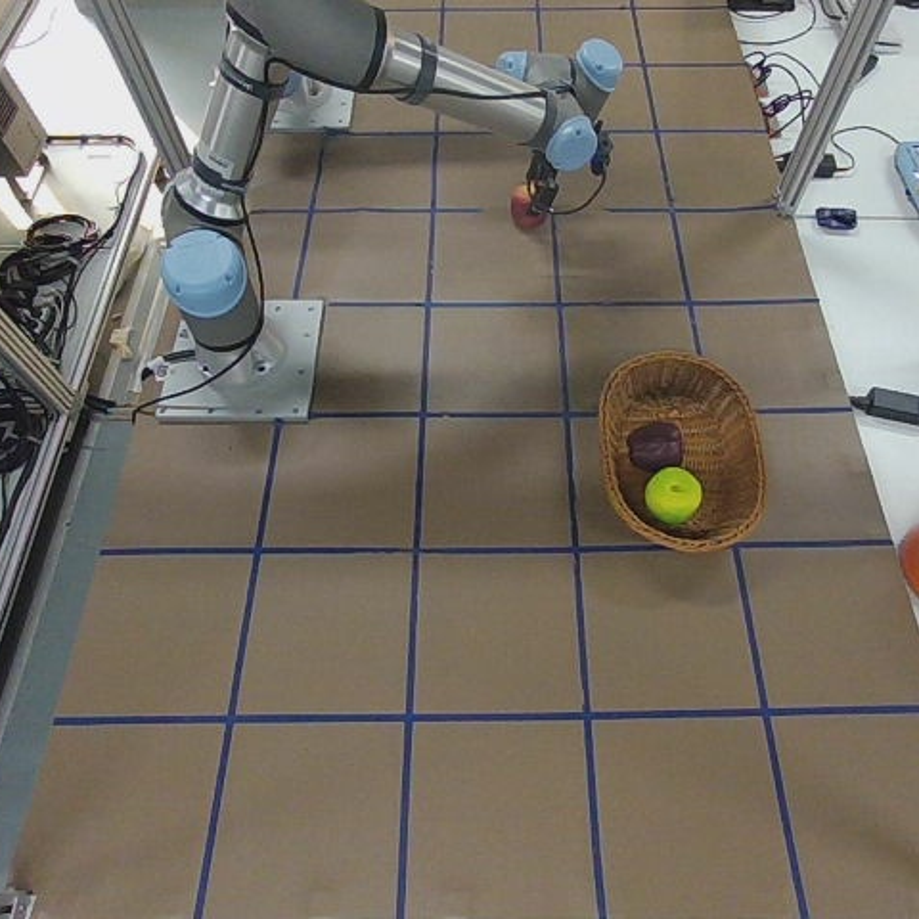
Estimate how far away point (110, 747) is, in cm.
93.1
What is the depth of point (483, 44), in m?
1.702
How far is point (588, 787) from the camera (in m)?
0.905
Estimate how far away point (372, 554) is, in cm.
106.2
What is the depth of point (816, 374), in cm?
121.8
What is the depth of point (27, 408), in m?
1.941
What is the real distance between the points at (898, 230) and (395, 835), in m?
1.496
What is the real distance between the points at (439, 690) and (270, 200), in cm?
103.9
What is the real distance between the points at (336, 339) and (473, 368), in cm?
25.6
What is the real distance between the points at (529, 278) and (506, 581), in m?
0.598
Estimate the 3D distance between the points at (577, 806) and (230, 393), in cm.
82.5
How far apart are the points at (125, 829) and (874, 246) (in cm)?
165.1
